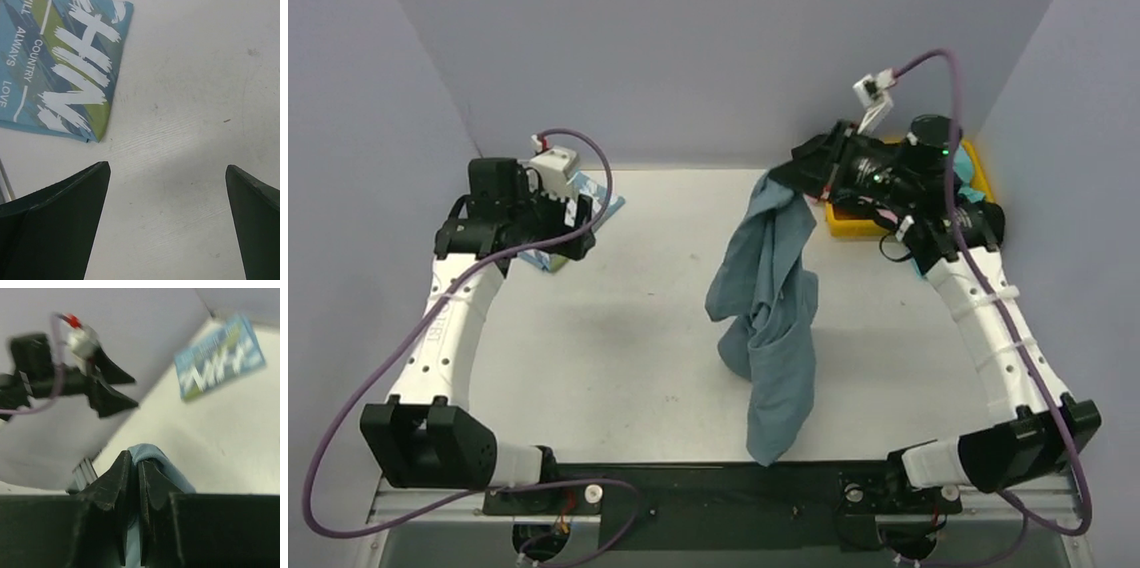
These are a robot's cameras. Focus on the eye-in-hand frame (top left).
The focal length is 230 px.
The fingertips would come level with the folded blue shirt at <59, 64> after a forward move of 26.0 centimeters.
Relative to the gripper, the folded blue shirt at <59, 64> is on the left.
